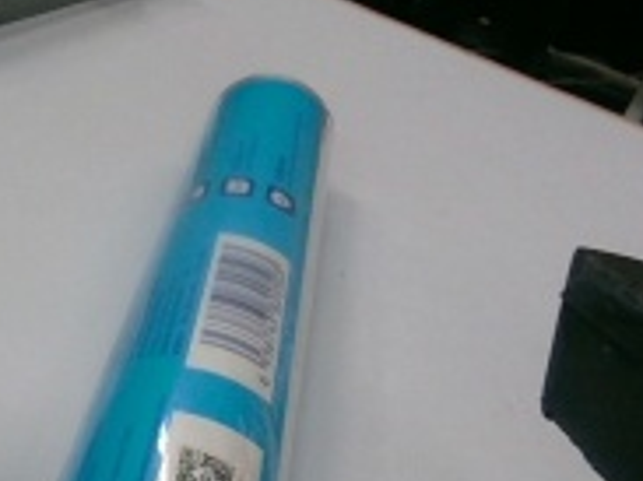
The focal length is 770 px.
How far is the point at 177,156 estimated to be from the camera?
0.38 meters

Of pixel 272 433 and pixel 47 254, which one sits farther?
pixel 47 254

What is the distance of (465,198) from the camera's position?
41.3 cm

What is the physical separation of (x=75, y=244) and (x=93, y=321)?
0.152 ft

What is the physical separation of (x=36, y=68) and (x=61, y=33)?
51 mm

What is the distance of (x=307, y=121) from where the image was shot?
326 mm

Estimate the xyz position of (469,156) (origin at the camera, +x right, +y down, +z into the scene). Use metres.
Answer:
(0.078, -0.046, 0.447)

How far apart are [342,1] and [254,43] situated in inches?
4.73

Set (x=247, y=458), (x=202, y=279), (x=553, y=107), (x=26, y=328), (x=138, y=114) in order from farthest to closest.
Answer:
(x=553, y=107), (x=138, y=114), (x=26, y=328), (x=202, y=279), (x=247, y=458)

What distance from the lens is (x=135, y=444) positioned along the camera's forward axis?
0.18 meters

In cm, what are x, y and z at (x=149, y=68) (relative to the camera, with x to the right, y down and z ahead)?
(-10.4, -10.4, 45.2)

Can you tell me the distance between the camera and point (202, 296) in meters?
0.22

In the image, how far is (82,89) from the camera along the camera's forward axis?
416mm

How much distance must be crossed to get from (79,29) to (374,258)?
259 millimetres

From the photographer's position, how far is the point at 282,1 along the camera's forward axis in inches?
22.68

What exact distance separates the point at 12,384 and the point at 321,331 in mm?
122

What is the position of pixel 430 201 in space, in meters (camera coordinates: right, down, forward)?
(0.052, -0.019, 0.402)

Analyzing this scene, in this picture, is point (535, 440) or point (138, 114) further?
point (138, 114)

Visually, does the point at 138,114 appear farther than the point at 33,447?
Yes

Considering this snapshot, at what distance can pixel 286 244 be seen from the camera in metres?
0.26

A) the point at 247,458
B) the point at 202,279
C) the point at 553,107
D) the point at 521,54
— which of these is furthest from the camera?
the point at 521,54

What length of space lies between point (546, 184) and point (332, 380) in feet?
0.68

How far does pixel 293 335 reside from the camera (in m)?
0.23
